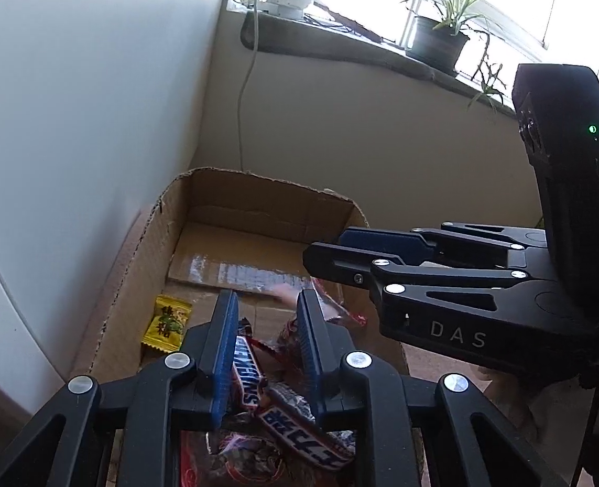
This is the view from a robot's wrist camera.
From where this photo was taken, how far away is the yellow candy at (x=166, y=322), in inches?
8.1 in
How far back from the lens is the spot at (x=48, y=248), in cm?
13.1 cm
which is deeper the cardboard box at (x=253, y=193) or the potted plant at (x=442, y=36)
the potted plant
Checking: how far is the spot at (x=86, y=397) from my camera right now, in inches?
2.2 in
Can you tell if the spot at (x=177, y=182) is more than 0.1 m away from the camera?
yes
